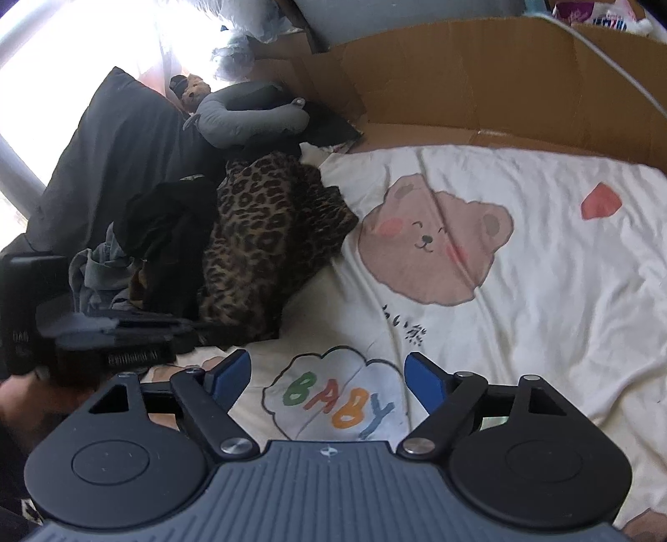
<question>Depth of the dark pillow at (104, 167) from the viewer? A rough figure will do.</question>
<answer>around 55cm</answer>
<question>Tell me the distance from the viewpoint to the cardboard wall at (500, 84). A rough figure will do.</question>
<answer>around 38cm</answer>
<question>Checking: how far is the white bear sheet at (542, 292) from my camera right now? A rough figure will do.</question>
<answer>around 27cm</answer>
<question>Estimate how far from the lens the spot at pixel (213, 219) is. A rough figure will do.</question>
<answer>around 53cm</answer>
<question>Which is closer: the grey plush cushion at (250, 117), the spot at pixel (496, 134)?</question>
<answer>the spot at pixel (496, 134)</answer>
